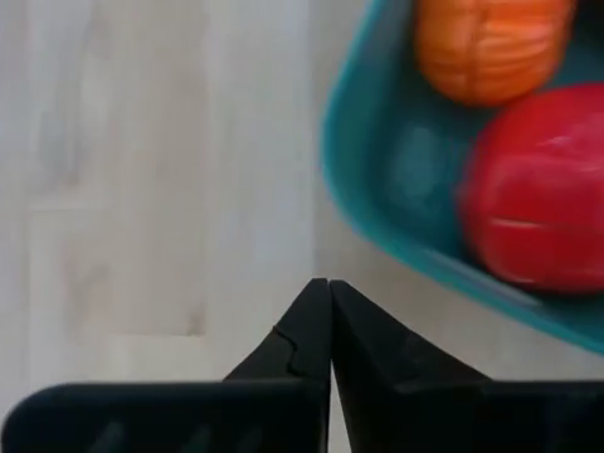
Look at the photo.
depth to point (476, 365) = 14.5 cm
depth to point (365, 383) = 7.2 cm
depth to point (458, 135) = 14.8 cm
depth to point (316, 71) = 16.2 cm
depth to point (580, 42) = 13.9 cm
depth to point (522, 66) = 12.2 cm
